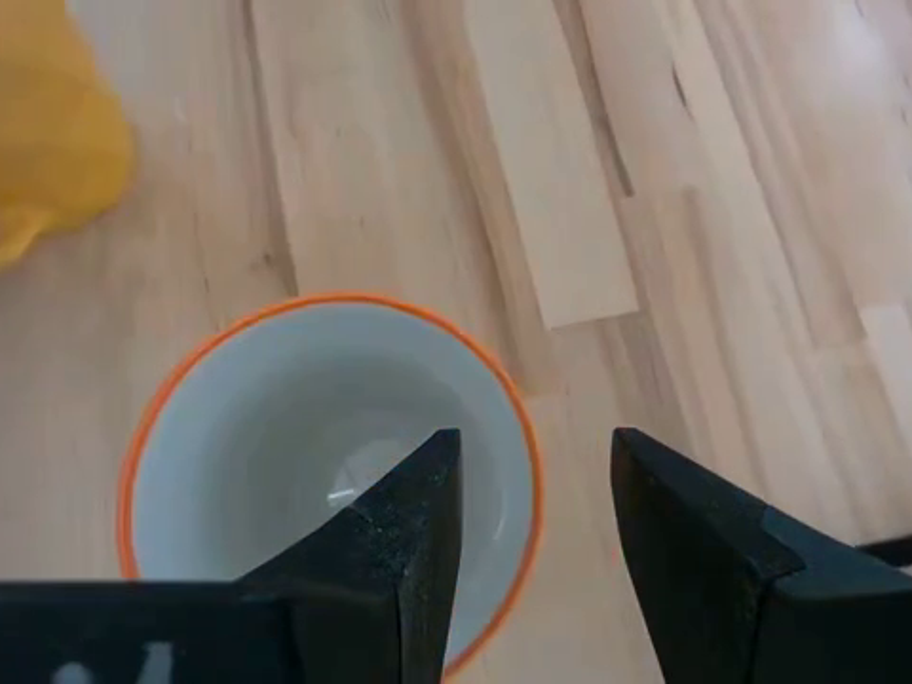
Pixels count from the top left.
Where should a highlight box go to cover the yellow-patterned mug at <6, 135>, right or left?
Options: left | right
left
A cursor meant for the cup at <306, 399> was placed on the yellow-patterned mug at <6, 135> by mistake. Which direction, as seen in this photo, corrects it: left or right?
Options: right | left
right
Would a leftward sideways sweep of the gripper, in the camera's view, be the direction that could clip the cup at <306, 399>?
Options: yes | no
yes
